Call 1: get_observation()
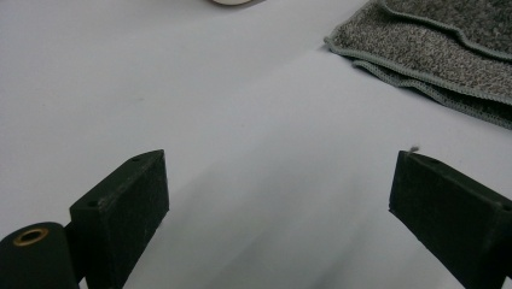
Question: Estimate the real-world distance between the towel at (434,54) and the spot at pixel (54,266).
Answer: 240mm

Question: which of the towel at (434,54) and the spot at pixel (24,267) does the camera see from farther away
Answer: the towel at (434,54)

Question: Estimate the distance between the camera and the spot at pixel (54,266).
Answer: 51mm

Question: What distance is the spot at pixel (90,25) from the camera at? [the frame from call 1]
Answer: 257mm

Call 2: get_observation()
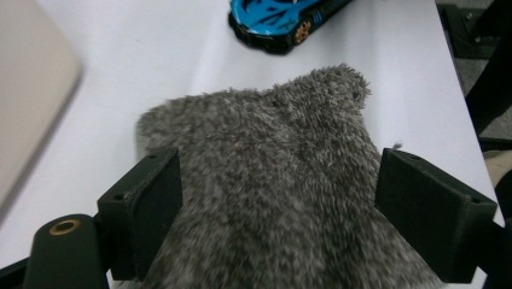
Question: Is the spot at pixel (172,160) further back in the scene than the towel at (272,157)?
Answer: no

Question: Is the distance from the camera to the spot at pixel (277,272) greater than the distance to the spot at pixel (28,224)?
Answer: no

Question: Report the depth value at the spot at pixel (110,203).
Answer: 63mm

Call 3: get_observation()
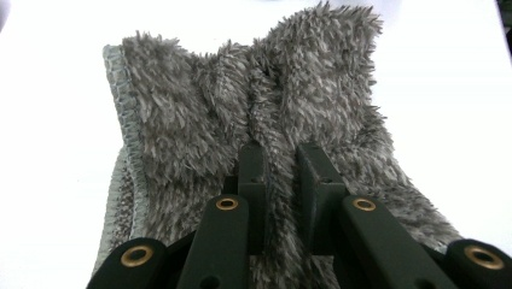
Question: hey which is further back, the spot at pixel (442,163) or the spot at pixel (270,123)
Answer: the spot at pixel (442,163)

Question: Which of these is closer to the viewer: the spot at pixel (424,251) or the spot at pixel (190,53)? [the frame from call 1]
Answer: the spot at pixel (424,251)

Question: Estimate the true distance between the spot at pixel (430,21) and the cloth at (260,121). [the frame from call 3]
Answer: 123mm

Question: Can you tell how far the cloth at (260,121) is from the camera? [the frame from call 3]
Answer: 97mm

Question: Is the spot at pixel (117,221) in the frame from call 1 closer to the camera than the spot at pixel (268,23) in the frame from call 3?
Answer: yes

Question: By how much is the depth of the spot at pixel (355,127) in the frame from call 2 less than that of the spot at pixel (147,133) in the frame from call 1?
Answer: 49mm

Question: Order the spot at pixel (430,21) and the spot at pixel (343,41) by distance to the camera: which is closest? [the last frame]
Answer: the spot at pixel (343,41)

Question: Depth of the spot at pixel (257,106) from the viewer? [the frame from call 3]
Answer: 99mm

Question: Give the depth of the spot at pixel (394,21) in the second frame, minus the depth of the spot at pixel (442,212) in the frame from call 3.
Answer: 102mm

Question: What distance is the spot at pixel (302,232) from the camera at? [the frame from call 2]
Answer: 125mm

